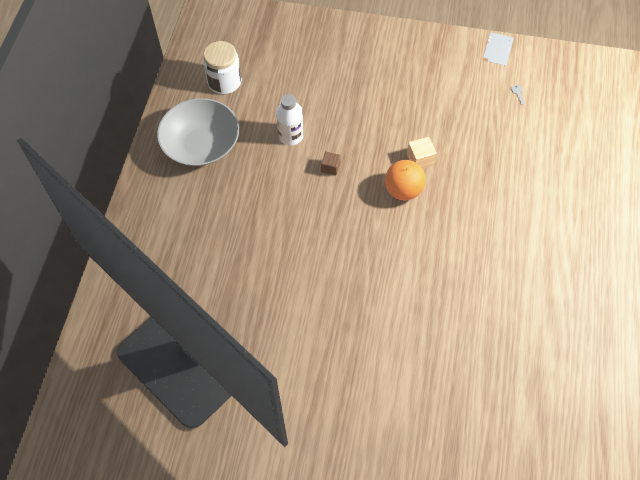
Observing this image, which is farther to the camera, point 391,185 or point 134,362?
point 391,185

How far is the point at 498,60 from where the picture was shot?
5.920 feet

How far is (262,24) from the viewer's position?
73.36 inches

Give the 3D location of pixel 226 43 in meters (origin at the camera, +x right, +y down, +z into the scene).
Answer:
(-0.199, -0.419, 1.711)

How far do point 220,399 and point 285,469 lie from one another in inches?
6.66

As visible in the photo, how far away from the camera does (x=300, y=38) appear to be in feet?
6.043

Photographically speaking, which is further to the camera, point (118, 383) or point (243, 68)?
point (243, 68)

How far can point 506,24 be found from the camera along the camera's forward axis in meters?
2.754

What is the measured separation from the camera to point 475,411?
142.5 centimetres

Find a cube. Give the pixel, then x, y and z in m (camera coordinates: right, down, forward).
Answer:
[330,163], at (0.021, -0.156, 1.639)

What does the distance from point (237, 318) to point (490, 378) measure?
480 millimetres

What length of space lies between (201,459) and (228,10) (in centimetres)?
104.4

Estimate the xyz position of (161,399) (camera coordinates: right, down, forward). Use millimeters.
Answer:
(-283, 284, 1431)

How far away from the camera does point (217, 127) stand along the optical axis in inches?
67.56

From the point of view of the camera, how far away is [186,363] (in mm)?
1462

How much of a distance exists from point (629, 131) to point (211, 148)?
2.917ft

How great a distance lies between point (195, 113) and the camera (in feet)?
5.635

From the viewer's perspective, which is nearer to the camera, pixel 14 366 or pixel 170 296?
pixel 170 296

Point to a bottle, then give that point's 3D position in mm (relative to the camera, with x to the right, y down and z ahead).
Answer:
(289, 120), at (-62, -242, 1627)
